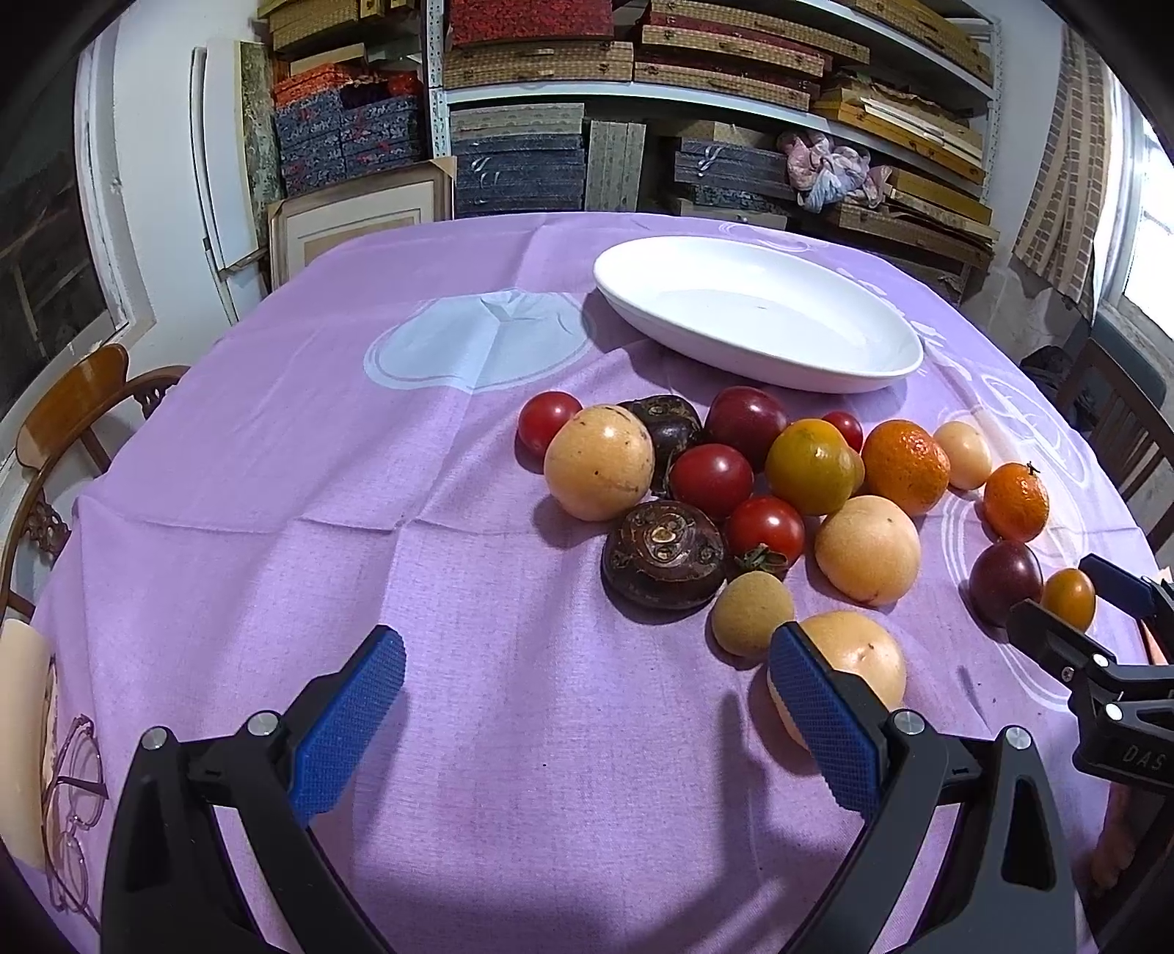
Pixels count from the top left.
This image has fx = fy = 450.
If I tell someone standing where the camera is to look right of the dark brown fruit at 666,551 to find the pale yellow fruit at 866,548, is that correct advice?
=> Yes
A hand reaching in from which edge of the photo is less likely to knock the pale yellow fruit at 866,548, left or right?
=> Left
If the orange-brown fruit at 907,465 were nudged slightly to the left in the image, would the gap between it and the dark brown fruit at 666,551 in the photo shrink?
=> Yes
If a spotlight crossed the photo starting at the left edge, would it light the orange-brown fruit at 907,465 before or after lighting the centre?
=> After
